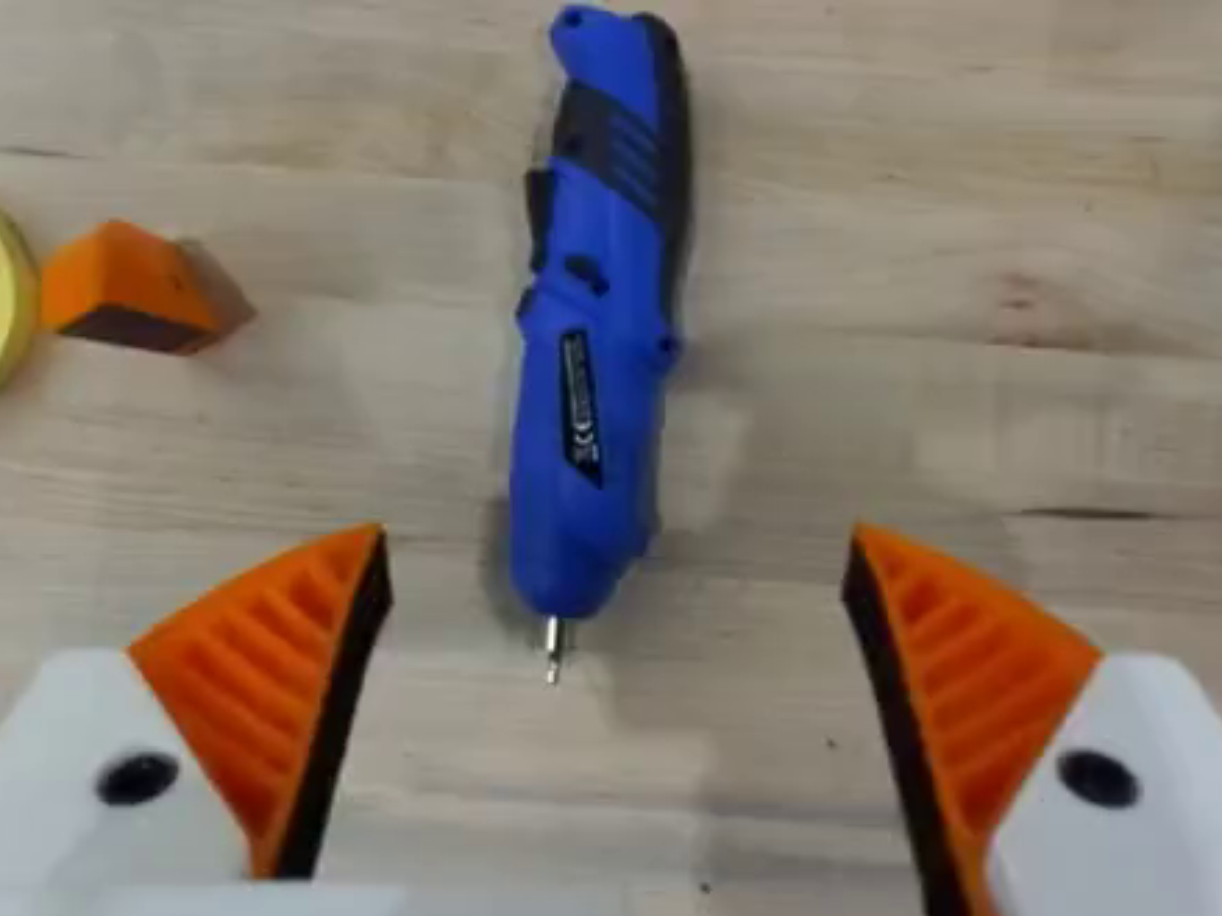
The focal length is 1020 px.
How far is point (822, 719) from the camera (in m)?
0.38
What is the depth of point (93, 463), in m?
0.38
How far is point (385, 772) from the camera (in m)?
0.38
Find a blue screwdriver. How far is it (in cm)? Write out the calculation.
Location: (611, 190)
Opposite edges: (525, 342), (677, 352)
Size in pixels = sqrt((677 - 525)^2 + (352 - 342)^2) = 152 px
Physical size: about 5.2 cm
Depth = focal length * physical size / size in pixels = 1020 * 5.2 / 152 = 34.9 cm
